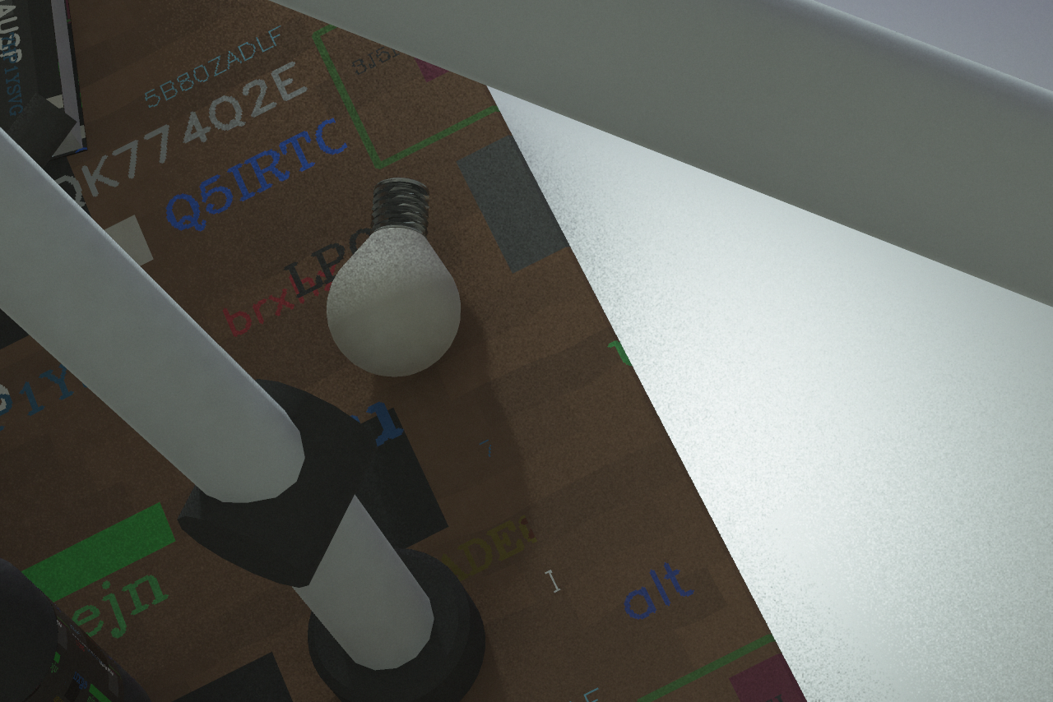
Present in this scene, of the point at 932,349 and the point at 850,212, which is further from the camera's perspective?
the point at 932,349

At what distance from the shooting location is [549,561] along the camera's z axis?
1.189m

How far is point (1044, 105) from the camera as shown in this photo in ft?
1.847

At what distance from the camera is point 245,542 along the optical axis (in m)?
0.998

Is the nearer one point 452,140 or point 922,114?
point 922,114

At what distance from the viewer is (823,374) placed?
222.2 cm

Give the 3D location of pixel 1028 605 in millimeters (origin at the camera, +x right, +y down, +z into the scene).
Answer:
(379, 192, 2102)

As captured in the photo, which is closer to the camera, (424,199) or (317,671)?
(317,671)

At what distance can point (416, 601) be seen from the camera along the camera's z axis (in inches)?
44.37

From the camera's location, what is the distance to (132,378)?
0.923 m

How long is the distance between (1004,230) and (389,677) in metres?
0.625

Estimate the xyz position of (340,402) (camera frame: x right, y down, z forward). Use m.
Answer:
(-0.083, 0.023, 1.245)

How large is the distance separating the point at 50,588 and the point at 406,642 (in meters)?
0.194

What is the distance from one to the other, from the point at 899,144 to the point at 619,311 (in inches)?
68.05

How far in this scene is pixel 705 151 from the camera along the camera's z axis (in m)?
0.574

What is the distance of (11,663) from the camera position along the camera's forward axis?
106.6 centimetres

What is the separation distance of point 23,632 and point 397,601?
0.147 m
